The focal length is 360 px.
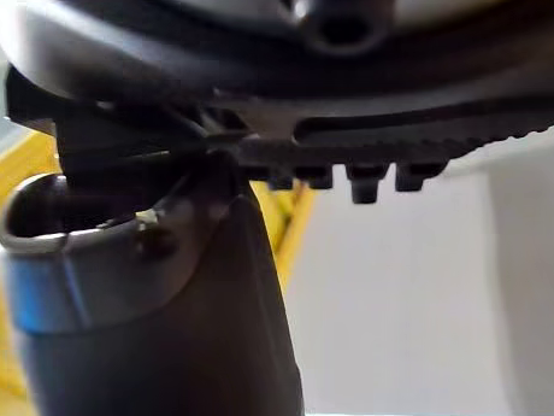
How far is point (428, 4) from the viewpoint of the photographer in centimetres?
5.0

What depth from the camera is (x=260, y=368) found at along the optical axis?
7.0 cm

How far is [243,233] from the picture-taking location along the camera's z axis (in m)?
0.063

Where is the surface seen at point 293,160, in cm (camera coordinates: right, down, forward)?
(0.4, -1.0, 7.7)

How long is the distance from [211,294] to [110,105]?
36 millimetres

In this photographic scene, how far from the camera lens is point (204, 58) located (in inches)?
2.06

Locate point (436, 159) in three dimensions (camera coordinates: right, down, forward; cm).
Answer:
(3.5, -1.1, 7.9)

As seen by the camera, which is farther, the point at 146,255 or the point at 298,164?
the point at 298,164

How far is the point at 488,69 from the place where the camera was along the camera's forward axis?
0.172 ft

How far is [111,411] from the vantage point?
0.181 feet

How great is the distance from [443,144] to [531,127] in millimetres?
15

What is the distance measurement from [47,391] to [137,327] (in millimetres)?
15

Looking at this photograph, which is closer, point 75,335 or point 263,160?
point 75,335

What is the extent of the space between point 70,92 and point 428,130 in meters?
0.060

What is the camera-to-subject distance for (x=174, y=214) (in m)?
0.053

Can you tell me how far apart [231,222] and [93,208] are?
25 mm

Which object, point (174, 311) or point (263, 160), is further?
point (263, 160)

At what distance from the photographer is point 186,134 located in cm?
6.5

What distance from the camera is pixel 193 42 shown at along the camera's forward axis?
52 mm

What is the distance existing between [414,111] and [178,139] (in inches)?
1.60

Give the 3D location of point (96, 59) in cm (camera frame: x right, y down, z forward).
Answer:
(-2.6, -2.1, 5.5)
